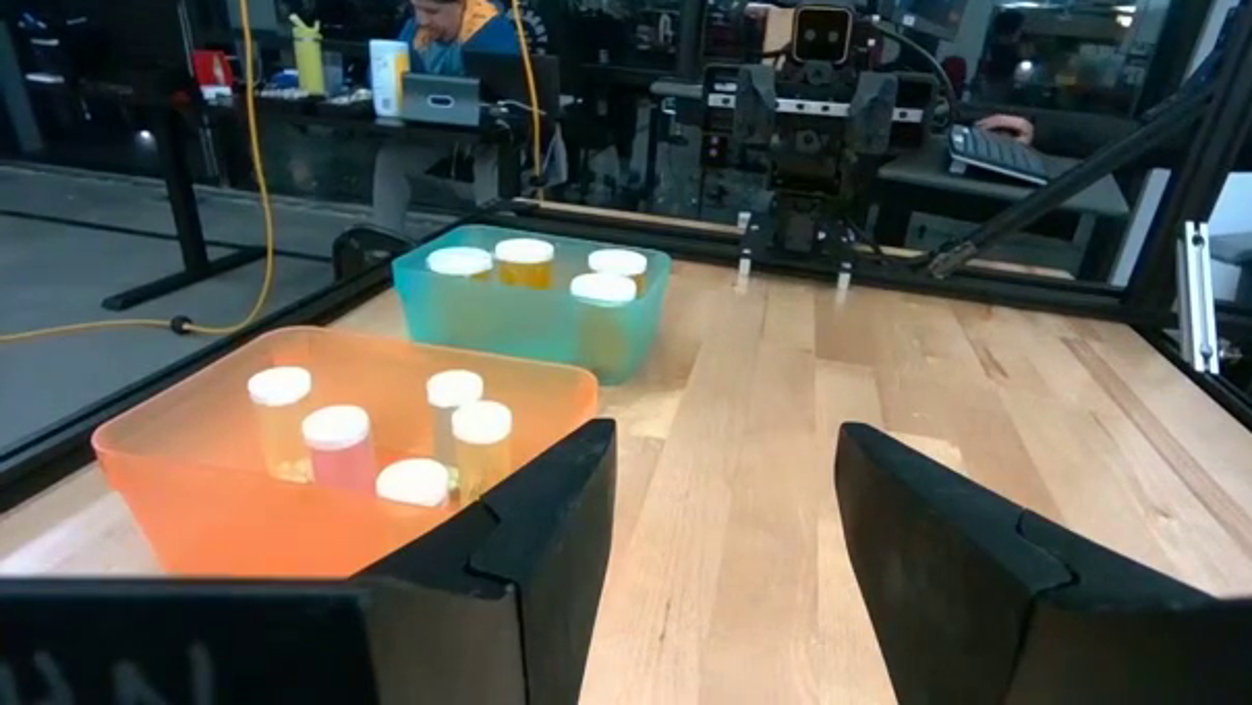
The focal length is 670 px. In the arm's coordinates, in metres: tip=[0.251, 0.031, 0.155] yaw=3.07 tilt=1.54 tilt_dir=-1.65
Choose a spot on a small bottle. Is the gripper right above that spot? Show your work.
Small bottle: pixel (338, 434)
Spot straight below the gripper: below the picture
Offset right in the picture ≈ -0.144 m
Offset up in the picture ≈ 0.160 m
Picture right, in the arm's axes = (cos(yaw), sin(yaw)) = (cos(3.07), sin(3.07)) = (-0.997, 0.072)
Picture up, in the arm's axes = (-sin(yaw), cos(yaw)) = (-0.072, -0.997)
Move = offset right * picture right + offset up * picture up = -0.144 * (-0.997, 0.072) + 0.160 * (-0.072, -0.997) = (0.132, -0.170) m
New position = tip + move = (0.251, 0.031) + (0.132, -0.170) = (0.383, -0.139) m
Length of the move = sqrt(0.132^2 + (-0.170)^2) = 0.215 m
Lined up (within 0.02 m)? 0.215 >= 0.02, so no
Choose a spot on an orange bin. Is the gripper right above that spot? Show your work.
Orange bin: pixel (233, 521)
Spot straight below the gripper: below the picture
Offset right in the picture ≈ -0.171 m
Offset up in the picture ≈ 0.124 m
Picture right, in the arm's axes = (cos(yaw), sin(yaw)) = (cos(3.07), sin(3.07)) = (-0.997, 0.072)
Picture up, in the arm's axes = (-sin(yaw), cos(yaw)) = (-0.072, -0.997)
Move = offset right * picture right + offset up * picture up = -0.171 * (-0.997, 0.072) + 0.124 * (-0.072, -0.997) = (0.162, -0.136) m
New position = tip + move = (0.251, 0.031) + (0.162, -0.136) = (0.413, -0.105) m
Length of the move = sqrt(0.162^2 + (-0.136)^2) = 0.212 m
Lined up (within 0.02 m)? 0.212 >= 0.02, so no
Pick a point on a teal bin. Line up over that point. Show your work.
Teal bin: pixel (481, 314)
Spot straight below the gripper: below the picture
Offset right in the picture ≈ -0.130 m
Offset up in the picture ≈ 0.350 m
Picture right, in the arm's axes = (cos(yaw), sin(yaw)) = (cos(3.07), sin(3.07)) = (-0.997, 0.072)
Picture up, in the arm's axes = (-sin(yaw), cos(yaw)) = (-0.072, -0.997)
Move = offset right * picture right + offset up * picture up = -0.130 * (-0.997, 0.072) + 0.350 * (-0.072, -0.997) = (0.104, -0.358) m
New position = tip + move = (0.251, 0.031) + (0.104, -0.358) = (0.355, -0.327) m
Length of the move = sqrt(0.104^2 + (-0.358)^2) = 0.373 m
Lined up before the move (within 0.02 m)? 0.373 >= 0.02, so no
